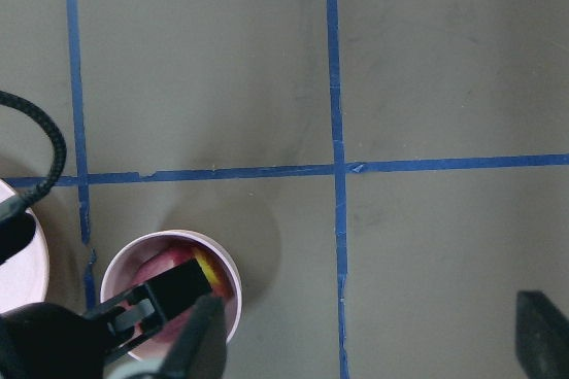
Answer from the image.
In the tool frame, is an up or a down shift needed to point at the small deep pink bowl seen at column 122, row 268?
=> down
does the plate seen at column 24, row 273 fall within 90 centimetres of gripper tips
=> Yes
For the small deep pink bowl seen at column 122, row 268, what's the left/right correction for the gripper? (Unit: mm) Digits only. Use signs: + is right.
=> -193
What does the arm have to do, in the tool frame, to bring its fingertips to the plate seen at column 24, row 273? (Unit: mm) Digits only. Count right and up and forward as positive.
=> [-307, -105, 279]
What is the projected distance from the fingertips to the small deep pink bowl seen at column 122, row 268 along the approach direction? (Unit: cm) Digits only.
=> 24
